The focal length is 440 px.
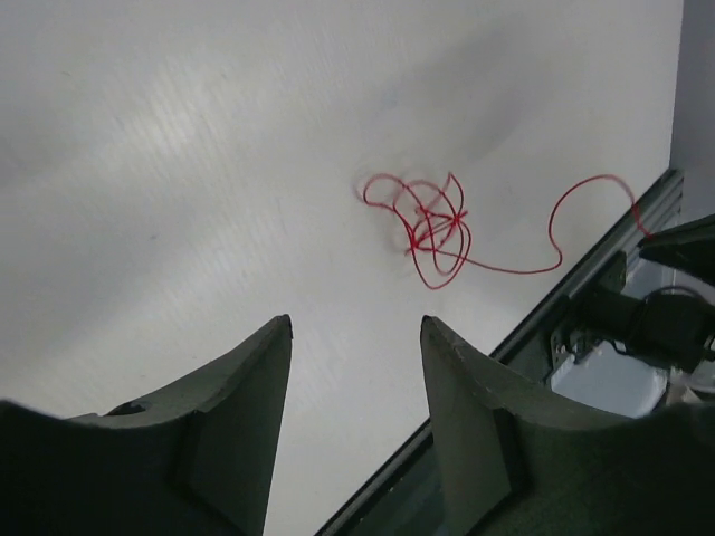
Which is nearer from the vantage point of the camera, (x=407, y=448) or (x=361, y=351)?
(x=361, y=351)

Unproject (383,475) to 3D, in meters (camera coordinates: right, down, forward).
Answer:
(0.025, 0.196, 0.432)

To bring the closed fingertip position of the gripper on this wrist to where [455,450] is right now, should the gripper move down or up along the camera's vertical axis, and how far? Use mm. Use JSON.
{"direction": "down", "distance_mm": 22}

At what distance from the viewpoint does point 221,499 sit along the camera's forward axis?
0.077 metres

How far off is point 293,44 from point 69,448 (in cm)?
25.0

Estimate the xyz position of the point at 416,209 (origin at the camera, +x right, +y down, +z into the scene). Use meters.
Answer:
(0.044, -0.053, 0.337)

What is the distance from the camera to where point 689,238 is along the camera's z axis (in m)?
0.285

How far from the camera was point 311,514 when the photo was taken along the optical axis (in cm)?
38.3

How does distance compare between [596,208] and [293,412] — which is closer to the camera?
[293,412]

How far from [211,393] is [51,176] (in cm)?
17.3

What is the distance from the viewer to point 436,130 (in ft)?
1.060

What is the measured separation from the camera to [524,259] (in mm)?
458

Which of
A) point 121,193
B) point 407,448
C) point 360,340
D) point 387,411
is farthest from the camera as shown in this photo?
point 407,448

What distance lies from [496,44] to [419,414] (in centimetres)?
33.8

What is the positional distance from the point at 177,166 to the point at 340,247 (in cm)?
11.9

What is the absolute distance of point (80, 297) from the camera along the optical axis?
217 millimetres

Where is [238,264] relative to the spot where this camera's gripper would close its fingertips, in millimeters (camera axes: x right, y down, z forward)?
(-71, -26, 114)

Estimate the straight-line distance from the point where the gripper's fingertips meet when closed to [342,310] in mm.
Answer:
176

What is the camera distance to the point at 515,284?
1.521 ft

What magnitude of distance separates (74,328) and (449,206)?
0.898ft

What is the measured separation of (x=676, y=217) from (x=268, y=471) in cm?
86.3

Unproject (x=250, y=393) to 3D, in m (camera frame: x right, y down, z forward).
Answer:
(-0.024, 0.025, 0.095)

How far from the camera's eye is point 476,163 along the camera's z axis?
0.360 metres

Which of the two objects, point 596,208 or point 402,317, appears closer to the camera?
point 402,317

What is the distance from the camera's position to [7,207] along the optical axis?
0.619ft

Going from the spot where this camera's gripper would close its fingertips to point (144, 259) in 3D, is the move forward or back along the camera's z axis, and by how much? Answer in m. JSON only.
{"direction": "forward", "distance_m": 0.080}

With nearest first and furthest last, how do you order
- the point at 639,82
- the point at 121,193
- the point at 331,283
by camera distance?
the point at 121,193
the point at 331,283
the point at 639,82
